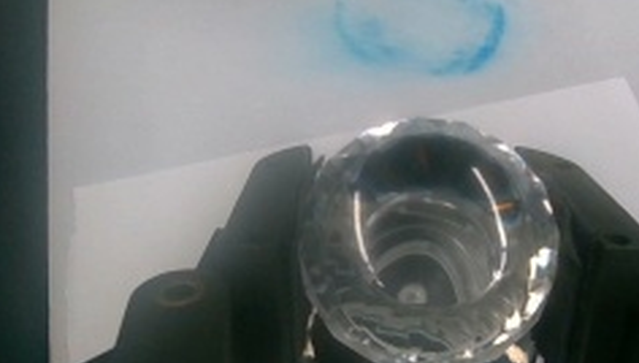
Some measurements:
<question>i need the depth for the white paper sheet at (158, 223)</question>
<answer>14.7 cm</answer>
<question>What's the depth of the stamp at (423, 250) in this frame?</question>
<answer>8.6 cm</answer>
<question>Pixel (234, 136): less than 40 cm from camera?</question>
<answer>Yes</answer>
<question>If I'm looking through this camera, how far away is pixel (545, 215)?</question>
<answer>8.2 cm</answer>
